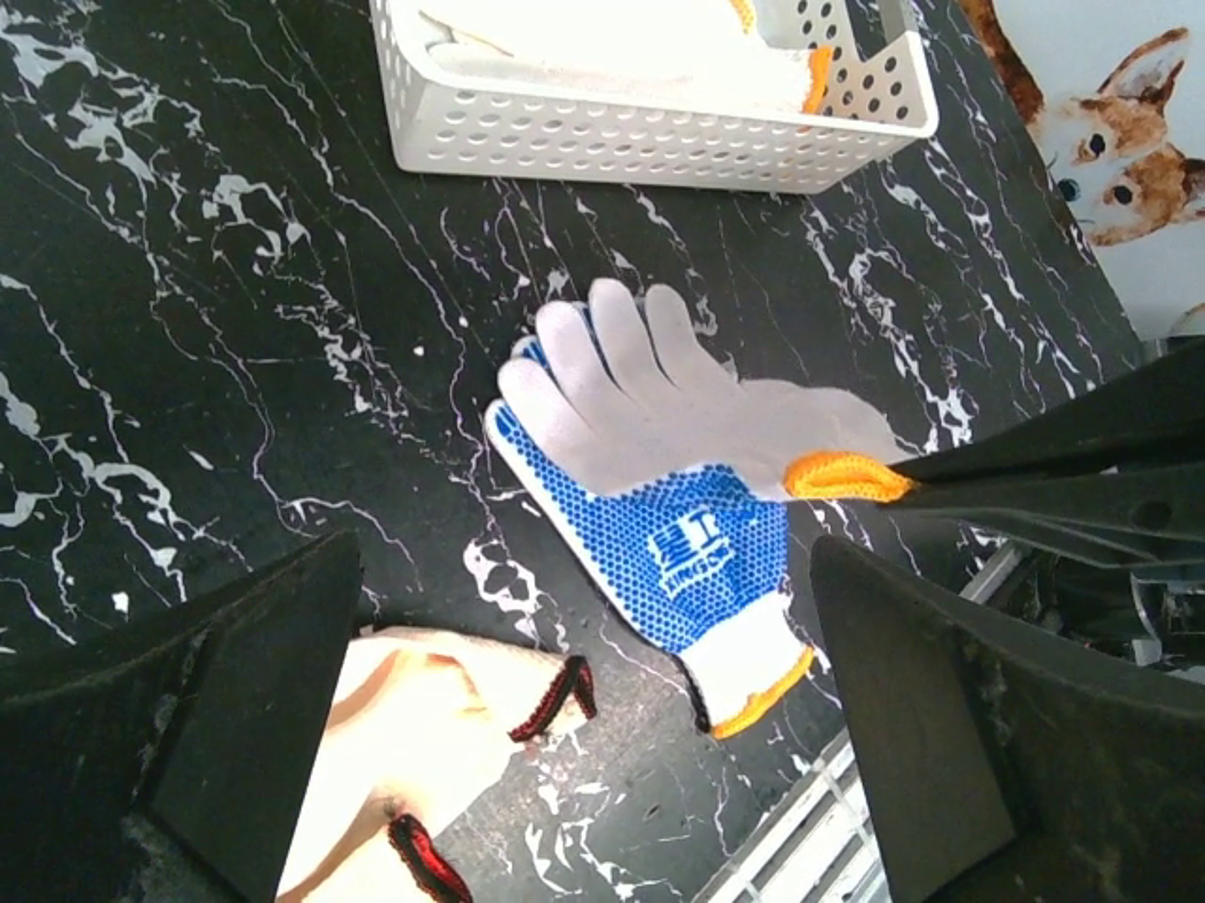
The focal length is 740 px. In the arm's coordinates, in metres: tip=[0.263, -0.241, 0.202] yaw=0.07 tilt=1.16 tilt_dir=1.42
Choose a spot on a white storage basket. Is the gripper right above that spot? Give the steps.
White storage basket: at (471, 126)
Spot straight below the gripper: (386, 595)
Offset right in the picture ≈ 0.011 m
Offset up in the picture ≈ 0.197 m
Picture right, in the arm's axes = (cos(yaw), sin(yaw)) = (cos(0.07), sin(0.07)) = (0.998, 0.070)
Picture up, in the arm's axes = (-sin(yaw), cos(yaw)) = (-0.070, 0.998)
Move = offset right · picture right + offset up · picture up = 0.011 · (0.998, 0.070) + 0.197 · (-0.070, 0.998) = (-0.003, 0.197) m
New position = tip + move = (0.263, -0.241) + (-0.003, 0.197) = (0.260, -0.044) m
Length of the move = √((-0.003)² + 0.197²) = 0.197 m
Lined up (within 0.02 m)? 0.197 ≥ 0.02, so no
